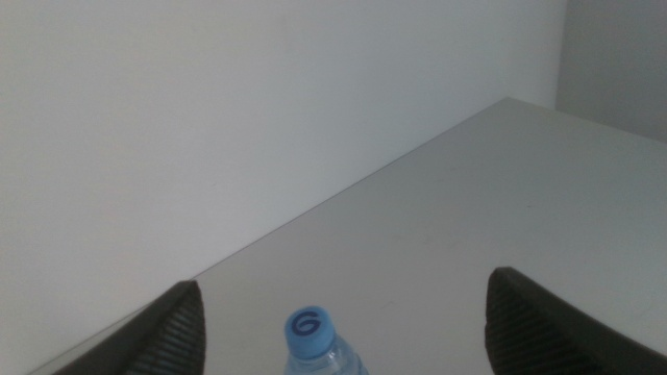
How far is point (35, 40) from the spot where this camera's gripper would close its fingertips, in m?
0.409

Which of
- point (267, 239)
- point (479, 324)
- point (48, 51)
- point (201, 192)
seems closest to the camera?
point (48, 51)

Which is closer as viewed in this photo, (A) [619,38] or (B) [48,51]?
(B) [48,51]

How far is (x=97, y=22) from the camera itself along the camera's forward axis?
423 millimetres

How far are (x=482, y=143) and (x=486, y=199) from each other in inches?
5.59

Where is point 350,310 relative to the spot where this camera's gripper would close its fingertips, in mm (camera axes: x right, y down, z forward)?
(15, 103, 394)

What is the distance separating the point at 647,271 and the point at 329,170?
15.47 inches

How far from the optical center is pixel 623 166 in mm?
618

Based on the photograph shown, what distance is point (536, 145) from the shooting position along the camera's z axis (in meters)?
0.695

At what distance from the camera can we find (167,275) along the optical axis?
0.584 meters

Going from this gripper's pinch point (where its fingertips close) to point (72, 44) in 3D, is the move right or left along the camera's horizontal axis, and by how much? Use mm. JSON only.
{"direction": "left", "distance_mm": 234}

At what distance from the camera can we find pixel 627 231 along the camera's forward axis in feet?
1.730

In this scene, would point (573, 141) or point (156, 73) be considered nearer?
point (156, 73)

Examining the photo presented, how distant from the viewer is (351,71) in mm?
626

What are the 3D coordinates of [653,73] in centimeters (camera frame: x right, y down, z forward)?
(53.5, -19.0, 78.9)

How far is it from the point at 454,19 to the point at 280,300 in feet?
1.565

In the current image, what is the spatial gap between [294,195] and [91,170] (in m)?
0.260

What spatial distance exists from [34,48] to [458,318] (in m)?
0.461

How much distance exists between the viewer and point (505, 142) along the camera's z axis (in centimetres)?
71.5

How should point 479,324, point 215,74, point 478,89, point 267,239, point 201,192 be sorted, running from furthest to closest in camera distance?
1. point 478,89
2. point 267,239
3. point 201,192
4. point 215,74
5. point 479,324

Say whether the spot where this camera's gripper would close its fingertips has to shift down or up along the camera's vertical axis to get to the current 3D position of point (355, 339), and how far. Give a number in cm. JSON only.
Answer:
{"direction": "down", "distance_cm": 12.4}

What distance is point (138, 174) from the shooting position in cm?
50.9

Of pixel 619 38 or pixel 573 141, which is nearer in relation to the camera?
pixel 573 141

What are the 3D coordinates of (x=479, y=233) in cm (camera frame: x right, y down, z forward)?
(17.7, 5.6, 56.9)

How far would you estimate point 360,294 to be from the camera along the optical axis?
52.9 cm

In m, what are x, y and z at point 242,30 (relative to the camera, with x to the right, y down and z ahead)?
(-0.098, -0.169, 0.511)

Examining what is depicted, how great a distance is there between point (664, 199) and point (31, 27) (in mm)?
675
